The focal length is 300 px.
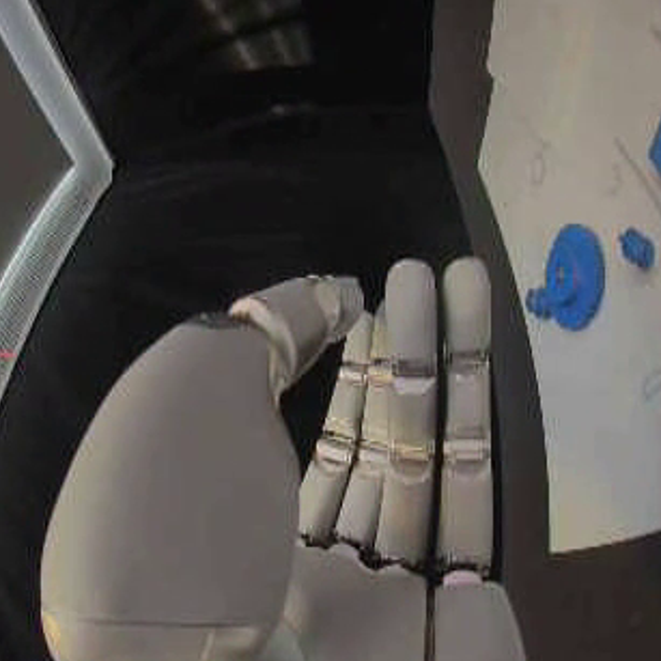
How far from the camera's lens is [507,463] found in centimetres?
27.9

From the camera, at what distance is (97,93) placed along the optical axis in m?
1.108

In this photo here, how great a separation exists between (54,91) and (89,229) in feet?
2.543

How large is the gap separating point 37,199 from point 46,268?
313mm

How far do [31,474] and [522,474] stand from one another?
1256 millimetres

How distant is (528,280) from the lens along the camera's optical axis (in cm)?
25.9

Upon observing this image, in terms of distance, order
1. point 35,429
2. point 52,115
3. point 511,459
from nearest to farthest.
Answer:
1. point 511,459
2. point 35,429
3. point 52,115

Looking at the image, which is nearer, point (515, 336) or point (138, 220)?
point (515, 336)

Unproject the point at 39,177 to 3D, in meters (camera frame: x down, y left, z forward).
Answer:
(-0.713, 1.439, 0.942)

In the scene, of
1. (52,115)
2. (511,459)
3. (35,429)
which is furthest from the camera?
(52,115)

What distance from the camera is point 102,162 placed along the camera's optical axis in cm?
127.4

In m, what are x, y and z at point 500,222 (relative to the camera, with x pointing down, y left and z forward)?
(-0.106, -0.208, 0.323)

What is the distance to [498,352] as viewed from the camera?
338 mm

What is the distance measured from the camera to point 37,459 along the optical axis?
59.6cm

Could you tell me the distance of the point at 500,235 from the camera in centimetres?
32.8

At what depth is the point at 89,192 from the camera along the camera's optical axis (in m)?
1.208

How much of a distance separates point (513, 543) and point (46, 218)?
6.202 feet

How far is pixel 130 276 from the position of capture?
89.1cm

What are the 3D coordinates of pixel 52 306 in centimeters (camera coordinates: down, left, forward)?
(-13.0, 122.6, 91.4)

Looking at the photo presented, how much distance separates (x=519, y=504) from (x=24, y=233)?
1857 millimetres

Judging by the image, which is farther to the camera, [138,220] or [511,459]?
[138,220]

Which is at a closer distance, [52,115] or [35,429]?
[35,429]

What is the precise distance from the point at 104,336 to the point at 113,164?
3.776ft
